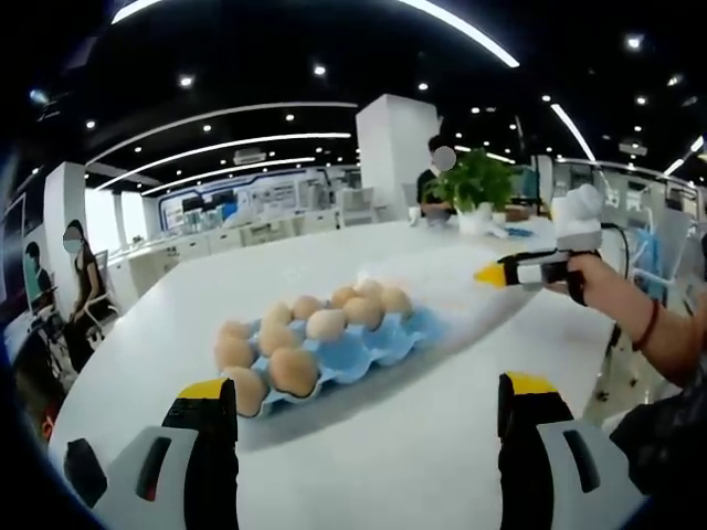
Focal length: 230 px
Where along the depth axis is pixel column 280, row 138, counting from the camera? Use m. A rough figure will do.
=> 4.61 m.
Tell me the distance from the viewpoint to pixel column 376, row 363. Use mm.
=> 234 mm.
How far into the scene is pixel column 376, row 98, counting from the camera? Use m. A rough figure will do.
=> 3.39 m.
